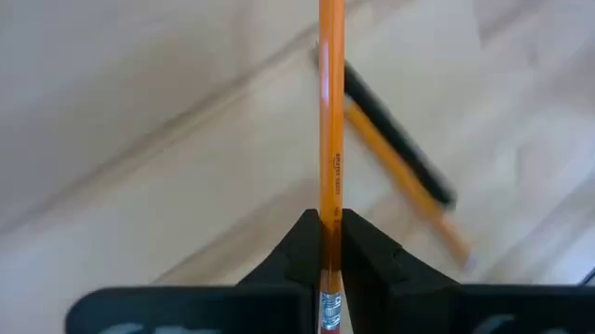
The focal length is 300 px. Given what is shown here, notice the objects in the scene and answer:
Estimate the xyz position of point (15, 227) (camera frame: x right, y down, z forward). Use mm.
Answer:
(-105, 22, 113)

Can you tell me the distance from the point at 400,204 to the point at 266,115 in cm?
10.5

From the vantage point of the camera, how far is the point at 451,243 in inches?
8.91

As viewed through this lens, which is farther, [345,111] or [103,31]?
[345,111]

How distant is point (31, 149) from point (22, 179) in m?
0.012

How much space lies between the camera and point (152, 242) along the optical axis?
0.441ft

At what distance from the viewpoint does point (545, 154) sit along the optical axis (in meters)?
0.246

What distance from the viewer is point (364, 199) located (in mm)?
178

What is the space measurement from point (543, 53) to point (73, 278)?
1.008ft

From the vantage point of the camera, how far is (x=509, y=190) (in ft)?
0.785

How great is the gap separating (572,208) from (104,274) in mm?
391

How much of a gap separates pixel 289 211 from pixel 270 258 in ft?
0.297

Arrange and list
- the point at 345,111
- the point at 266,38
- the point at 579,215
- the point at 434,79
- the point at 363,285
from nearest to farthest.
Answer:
the point at 363,285 < the point at 266,38 < the point at 345,111 < the point at 434,79 < the point at 579,215

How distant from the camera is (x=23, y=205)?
0.367ft

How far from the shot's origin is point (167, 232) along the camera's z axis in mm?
136

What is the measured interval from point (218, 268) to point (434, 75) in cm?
16.0

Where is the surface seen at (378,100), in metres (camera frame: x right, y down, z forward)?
(0.044, -0.036, 0.164)

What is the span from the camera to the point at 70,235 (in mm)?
121

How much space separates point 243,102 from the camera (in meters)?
0.135

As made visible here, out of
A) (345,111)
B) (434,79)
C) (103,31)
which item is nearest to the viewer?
(103,31)

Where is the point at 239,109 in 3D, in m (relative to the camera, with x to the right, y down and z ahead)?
(-0.025, -0.025, 0.135)

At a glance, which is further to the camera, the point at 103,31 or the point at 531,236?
the point at 531,236

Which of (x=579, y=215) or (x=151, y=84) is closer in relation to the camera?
(x=151, y=84)
